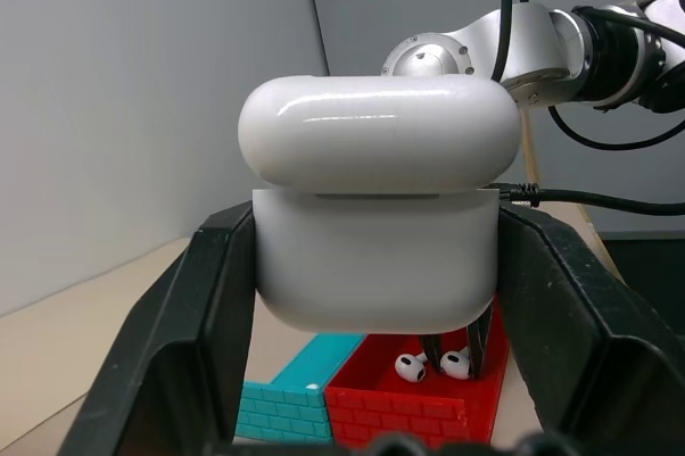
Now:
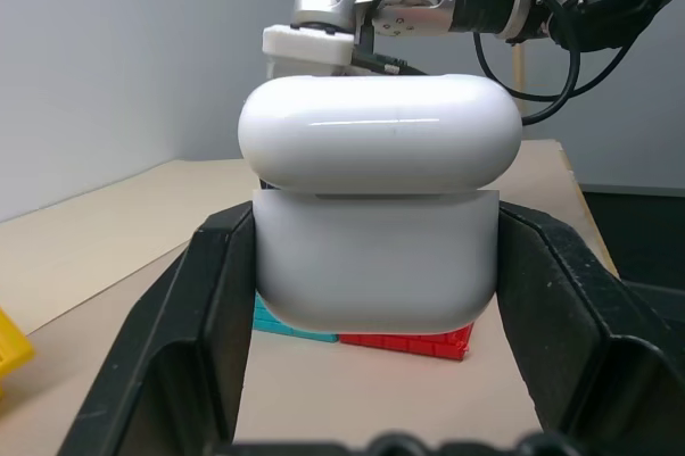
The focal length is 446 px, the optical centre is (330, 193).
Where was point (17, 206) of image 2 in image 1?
[17, 297]
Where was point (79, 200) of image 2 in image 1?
[81, 288]
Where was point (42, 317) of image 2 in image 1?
[19, 428]
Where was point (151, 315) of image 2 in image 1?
on the gripper
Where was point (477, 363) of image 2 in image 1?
out of view
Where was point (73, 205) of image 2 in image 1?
[74, 293]
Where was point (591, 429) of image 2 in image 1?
on the gripper
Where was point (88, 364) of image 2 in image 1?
out of view
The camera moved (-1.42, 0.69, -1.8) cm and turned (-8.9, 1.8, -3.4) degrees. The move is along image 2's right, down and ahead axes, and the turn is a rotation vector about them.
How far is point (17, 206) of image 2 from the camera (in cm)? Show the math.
In image 1: (17, 297)
Lens distortion: too large to triangulate
Estimated depth ≈ 67.0 cm
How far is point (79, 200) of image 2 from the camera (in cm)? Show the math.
In image 1: (81, 288)
Lens distortion: small
Without the rotation = (81, 288) rotated by (8.9, -1.8, 3.4) degrees = (64, 203)
Disparity in x = 64 - 79 = -15 px
Pixels from centre = 64 - 330 = -266 px
Depth = (focal length * move right - pixels from centre * move ahead) / disparity = (446 * (-1.42) - (-266) * (-1.8)) / (-15) = (-633.32 - 478.8) / (-15) = -1112.12 / (-15) = 74.1 cm
